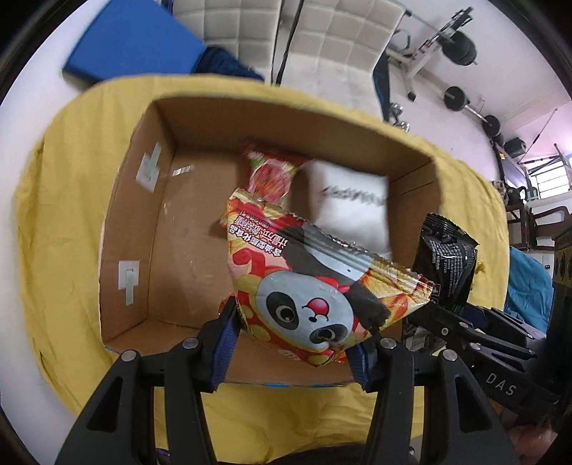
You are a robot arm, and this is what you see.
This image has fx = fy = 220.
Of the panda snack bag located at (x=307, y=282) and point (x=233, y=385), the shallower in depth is the panda snack bag located at (x=307, y=282).
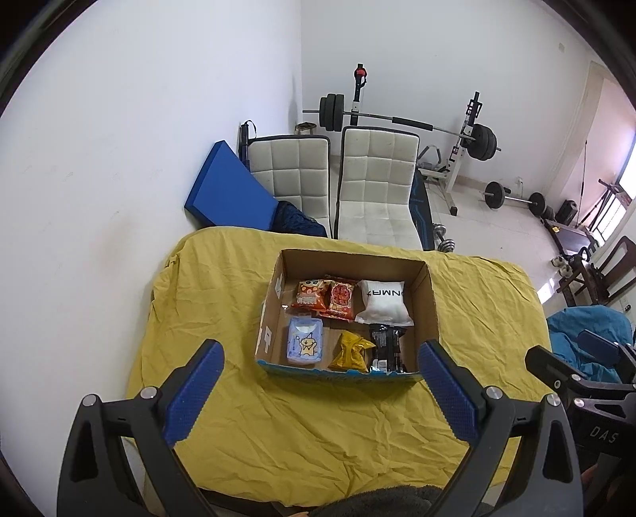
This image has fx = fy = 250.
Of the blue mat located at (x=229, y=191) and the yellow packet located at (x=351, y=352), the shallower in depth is the yellow packet.
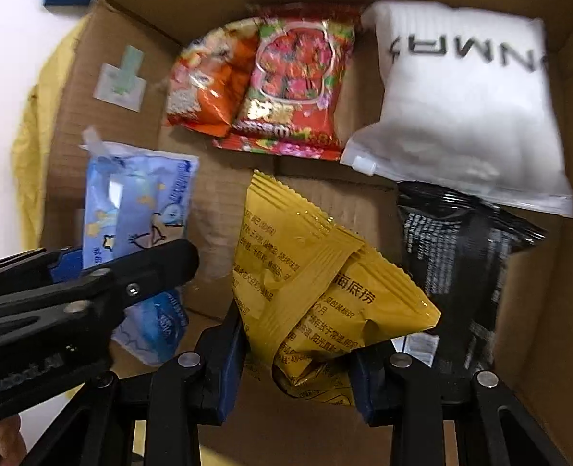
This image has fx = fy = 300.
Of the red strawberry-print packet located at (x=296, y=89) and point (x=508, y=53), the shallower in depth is point (x=508, y=53).
